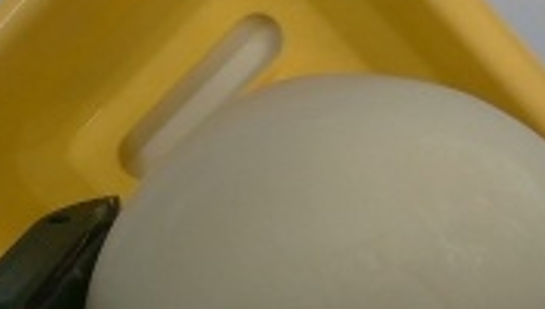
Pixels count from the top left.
### Any idea how far the spot at (522,252) is from the yellow tray at (50,53) in cm? Leave out the unit.
8.9

### camera to the yellow tray at (50,53) distance pls
[cm] Leave out the unit.
12.1

### How much is the distance from the spot at (323,261) to the spot at (176,206) in cm? Leave out the unit.
1.9

### What's the spatial distance between the spot at (231,47) and the spot at (7,50) in cm? Leave out the unit.
4.2

### From the camera's point of view, is the spot at (176,206) more than 10cm away? (yes/no)
No.

### Can you estimate how far the spot at (127,261) is from the spot at (387,13) in cm? Leave out the unit.
6.8

